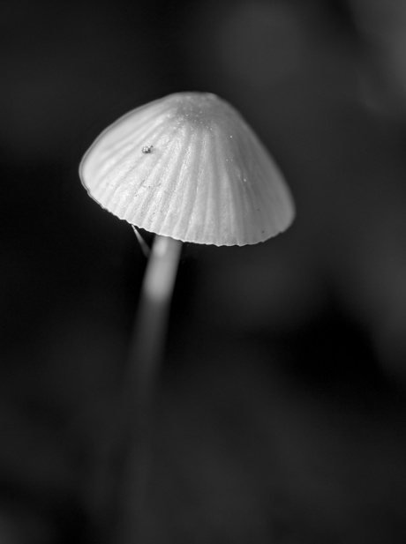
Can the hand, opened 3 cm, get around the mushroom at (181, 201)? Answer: Yes.
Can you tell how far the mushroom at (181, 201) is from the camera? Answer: 6.0 cm.
